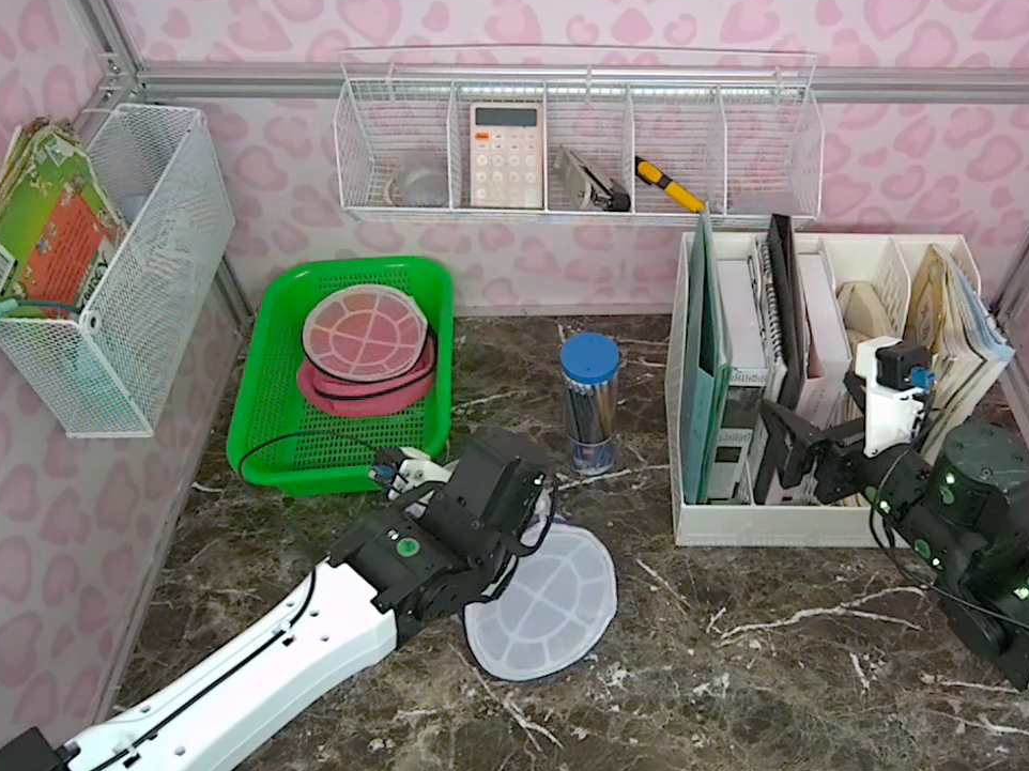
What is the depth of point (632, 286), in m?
1.233
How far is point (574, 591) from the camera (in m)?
0.857
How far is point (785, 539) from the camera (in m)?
0.963
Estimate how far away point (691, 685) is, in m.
0.871
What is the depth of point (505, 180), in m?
0.970
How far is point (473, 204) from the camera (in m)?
0.975
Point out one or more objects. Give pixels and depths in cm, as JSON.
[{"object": "white calculator", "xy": [506, 142], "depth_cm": 96.1}, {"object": "pink mesh laundry bag", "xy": [368, 349], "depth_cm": 114.4}, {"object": "blue lid pencil jar", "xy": [588, 363], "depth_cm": 90.2}, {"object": "clear tape roll", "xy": [425, 185], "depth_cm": 95.1}, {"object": "yellow black utility knife", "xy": [643, 169], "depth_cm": 100.6}, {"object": "green folder", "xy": [706, 375], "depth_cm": 74.8}]
